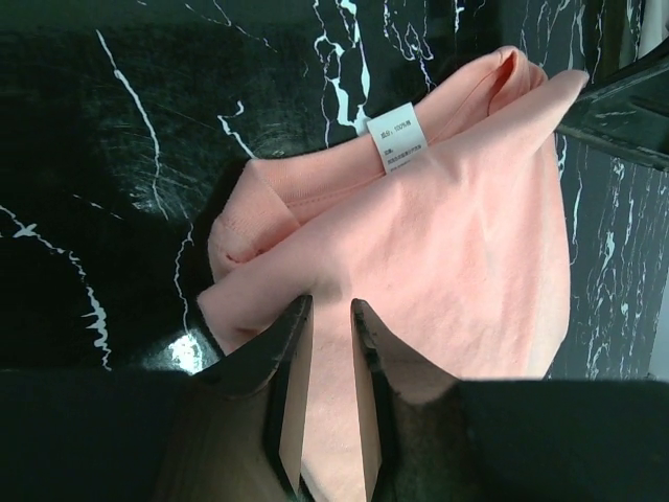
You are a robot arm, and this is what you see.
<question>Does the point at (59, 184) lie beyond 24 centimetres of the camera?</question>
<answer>no</answer>
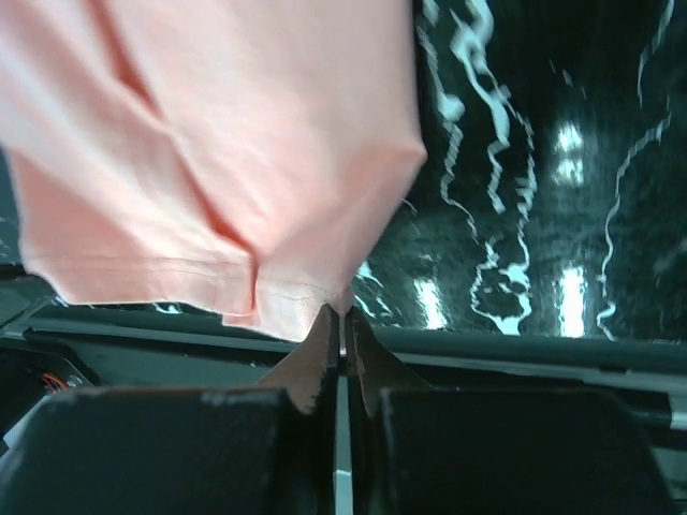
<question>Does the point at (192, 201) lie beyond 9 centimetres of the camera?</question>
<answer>yes</answer>
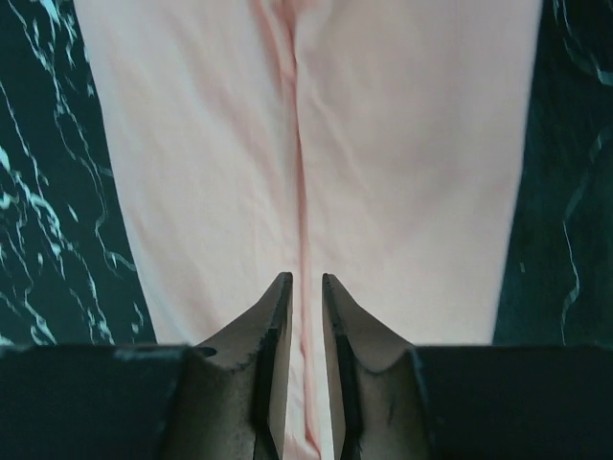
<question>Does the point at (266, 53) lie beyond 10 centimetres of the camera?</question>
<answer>yes</answer>
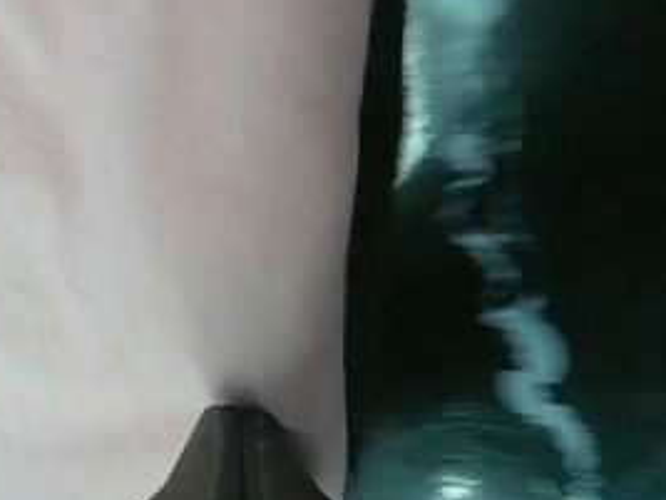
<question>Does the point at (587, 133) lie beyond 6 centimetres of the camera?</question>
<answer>yes</answer>
